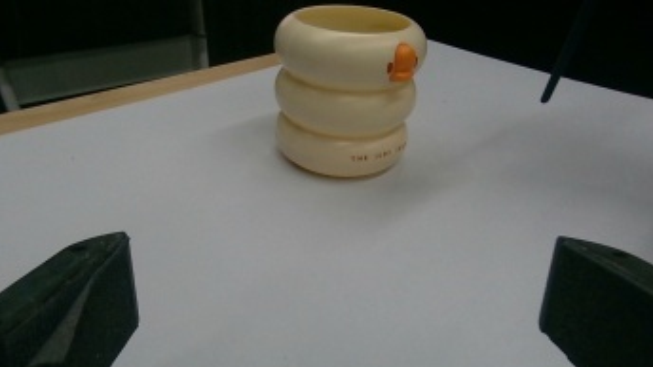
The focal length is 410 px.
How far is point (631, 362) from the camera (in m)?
0.072
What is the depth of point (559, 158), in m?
0.345
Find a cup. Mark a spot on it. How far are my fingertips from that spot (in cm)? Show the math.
Where the fingertips would meet: at (331, 256), depth ≈ 11.4 cm
Cup: at (350, 90), depth ≈ 26.2 cm
Forward = object depth − fingertip depth = 26.2 − 11.4 = 14.8 cm
Right of the fingertips ≈ 2.5 cm
Down from the fingertips ≈ -9.5 cm
Straight-line distance = √(forward² + right² + down²) = √(14.8² + 2.5² + (-9.5)²) = 17.8 cm
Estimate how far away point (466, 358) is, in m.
0.191
